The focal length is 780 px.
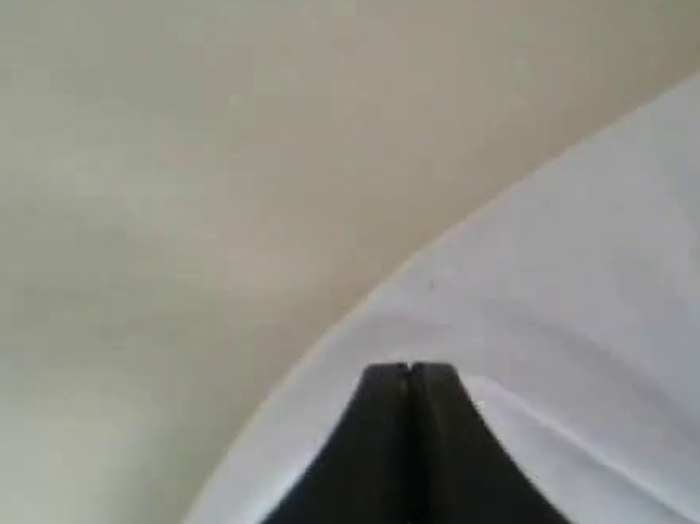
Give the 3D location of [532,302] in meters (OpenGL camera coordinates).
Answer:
(0.037, -0.008, -0.156)

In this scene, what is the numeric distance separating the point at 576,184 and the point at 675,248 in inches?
0.93

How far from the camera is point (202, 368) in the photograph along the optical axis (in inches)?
6.39

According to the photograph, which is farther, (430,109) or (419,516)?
(430,109)

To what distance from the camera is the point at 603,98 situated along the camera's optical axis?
0.159 meters

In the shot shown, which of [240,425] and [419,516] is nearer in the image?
[419,516]

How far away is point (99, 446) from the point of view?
0.536 ft

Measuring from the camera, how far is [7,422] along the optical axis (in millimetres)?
163

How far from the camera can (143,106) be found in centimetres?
15.8

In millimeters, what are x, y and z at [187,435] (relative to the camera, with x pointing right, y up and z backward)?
(-32, -34, -163)

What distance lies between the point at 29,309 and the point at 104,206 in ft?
0.080

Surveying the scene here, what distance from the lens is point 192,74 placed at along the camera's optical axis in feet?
0.516

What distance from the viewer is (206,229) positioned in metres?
0.160

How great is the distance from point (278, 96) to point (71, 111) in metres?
0.040

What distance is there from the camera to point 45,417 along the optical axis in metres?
0.163

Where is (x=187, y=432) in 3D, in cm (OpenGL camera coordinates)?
(-3.2, -3.4, -16.3)

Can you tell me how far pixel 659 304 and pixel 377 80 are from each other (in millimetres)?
73

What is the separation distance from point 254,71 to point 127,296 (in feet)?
0.169

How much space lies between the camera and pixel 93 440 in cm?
16.3

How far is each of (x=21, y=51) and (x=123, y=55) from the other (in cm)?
1.9

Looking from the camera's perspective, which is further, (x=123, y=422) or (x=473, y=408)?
(x=123, y=422)
